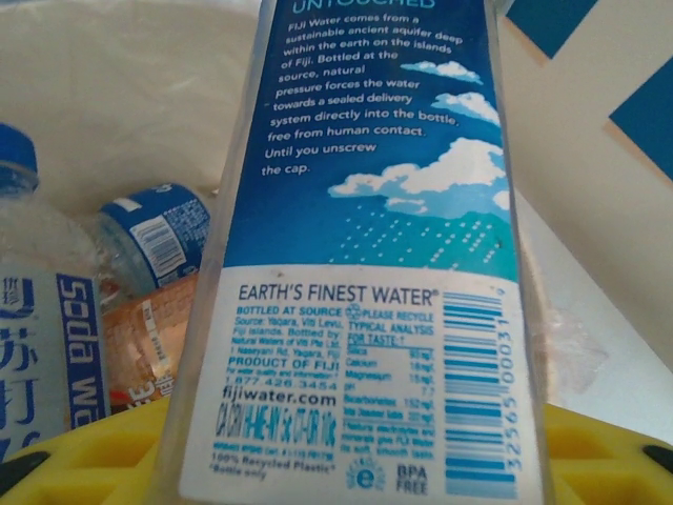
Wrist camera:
real distance the spot at pixel (317, 427) to the bottle seen at (368, 126) = 4 centimeters
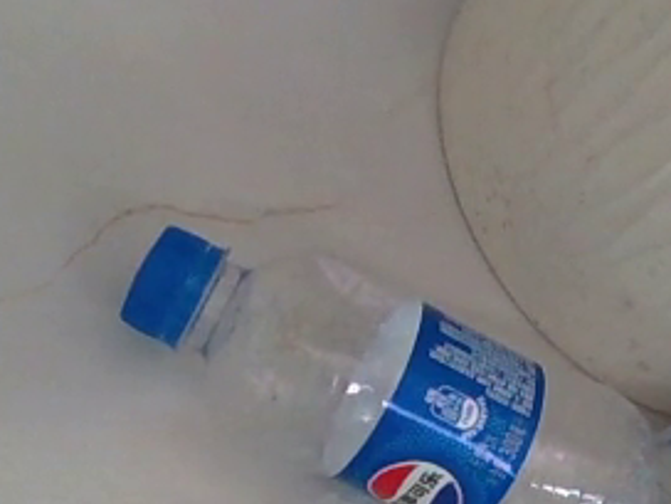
real distance the spot at pixel (425, 394) to the blue cap seen at (171, 287) = 7 centimeters
